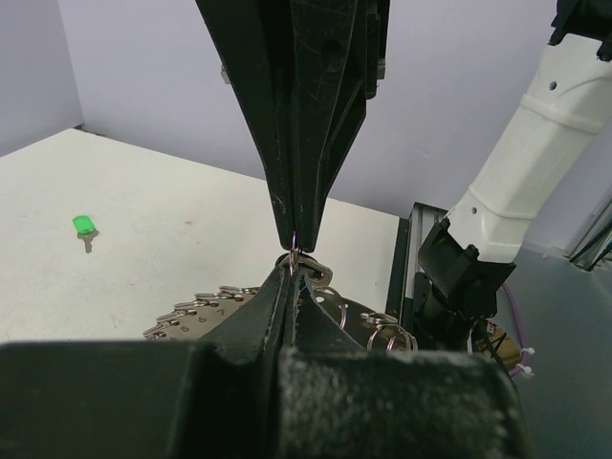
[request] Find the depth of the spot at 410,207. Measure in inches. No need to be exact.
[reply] 29in, roughly.
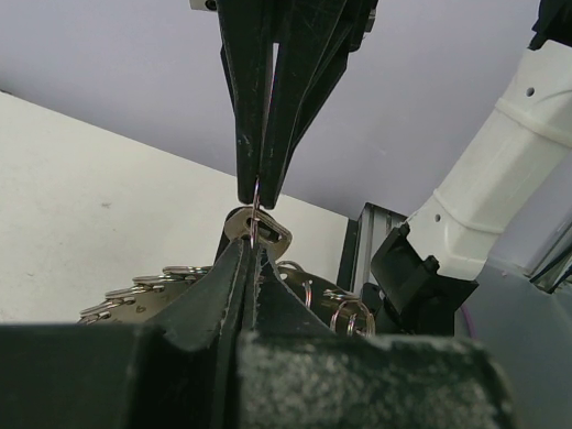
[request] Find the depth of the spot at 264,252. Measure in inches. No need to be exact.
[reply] 5in, roughly.
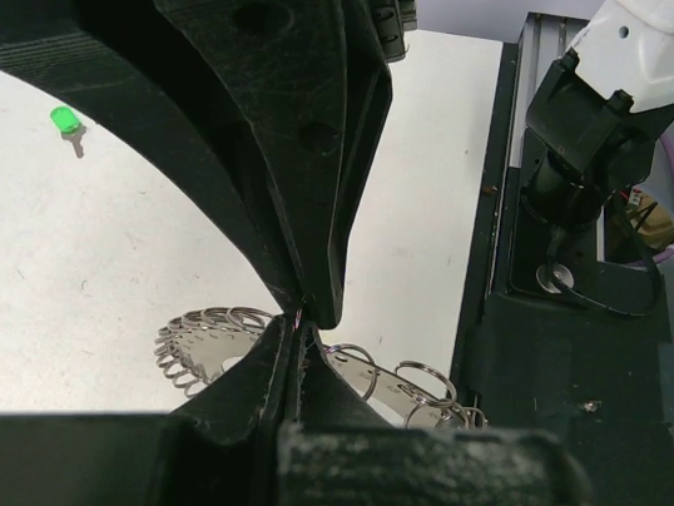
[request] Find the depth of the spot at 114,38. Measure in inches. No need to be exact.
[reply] 3in, roughly.
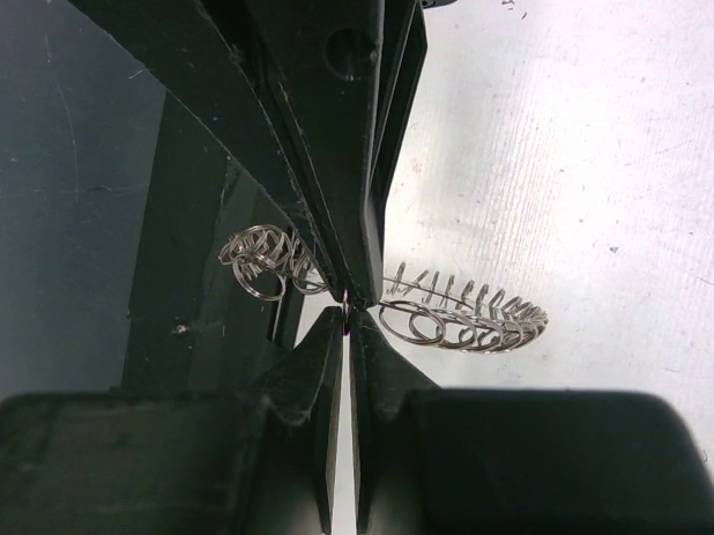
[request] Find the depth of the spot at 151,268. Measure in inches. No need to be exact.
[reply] 16in, roughly.
